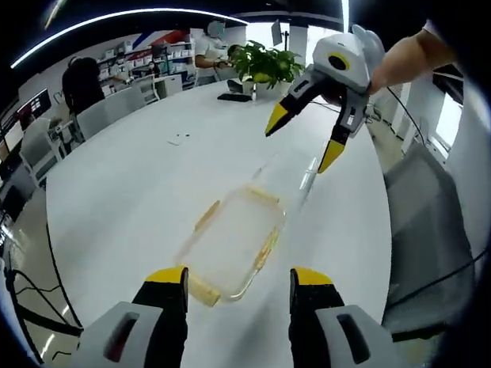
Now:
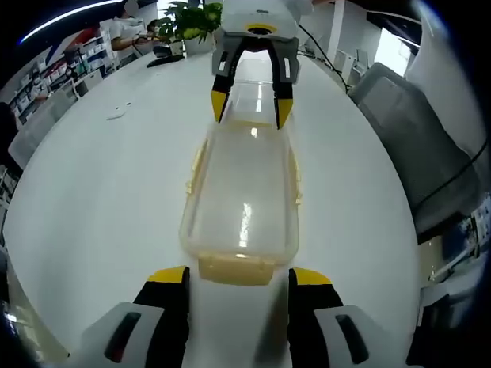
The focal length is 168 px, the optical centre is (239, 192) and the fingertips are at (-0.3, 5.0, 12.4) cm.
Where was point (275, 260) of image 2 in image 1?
[219, 293]
